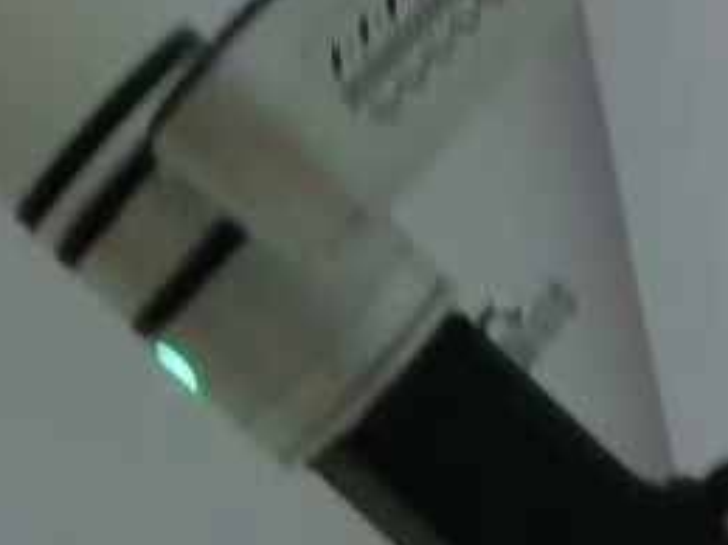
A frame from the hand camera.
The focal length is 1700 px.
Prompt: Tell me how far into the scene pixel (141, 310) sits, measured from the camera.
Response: Depth: 35.5 centimetres.

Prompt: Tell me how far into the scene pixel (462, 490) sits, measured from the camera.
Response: Depth: 36.2 centimetres.

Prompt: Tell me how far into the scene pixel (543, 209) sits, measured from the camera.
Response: Depth: 89.3 centimetres.

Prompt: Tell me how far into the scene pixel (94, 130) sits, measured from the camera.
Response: Depth: 34.4 centimetres.

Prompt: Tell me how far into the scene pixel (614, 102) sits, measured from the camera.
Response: Depth: 87.7 centimetres.

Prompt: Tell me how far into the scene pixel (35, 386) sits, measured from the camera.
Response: Depth: 79.8 centimetres.

